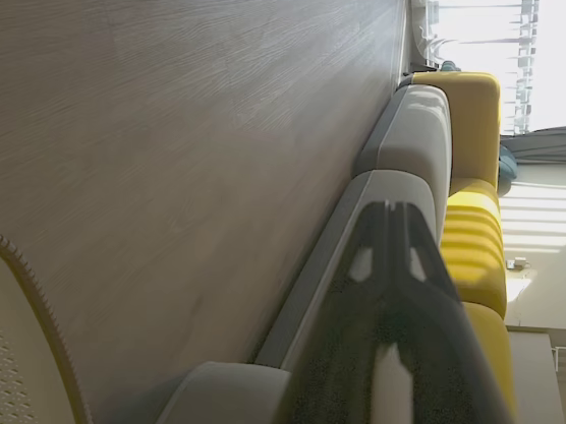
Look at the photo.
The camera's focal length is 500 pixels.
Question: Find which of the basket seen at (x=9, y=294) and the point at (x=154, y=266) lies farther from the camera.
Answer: the point at (x=154, y=266)

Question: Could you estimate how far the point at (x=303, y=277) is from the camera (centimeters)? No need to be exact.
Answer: 149cm

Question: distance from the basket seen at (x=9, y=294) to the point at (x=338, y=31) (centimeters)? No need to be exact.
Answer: 176cm

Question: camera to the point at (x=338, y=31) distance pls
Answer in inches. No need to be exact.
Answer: 77in

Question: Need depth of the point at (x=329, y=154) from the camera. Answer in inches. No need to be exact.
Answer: 75in

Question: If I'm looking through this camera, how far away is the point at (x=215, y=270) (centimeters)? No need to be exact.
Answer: 107cm

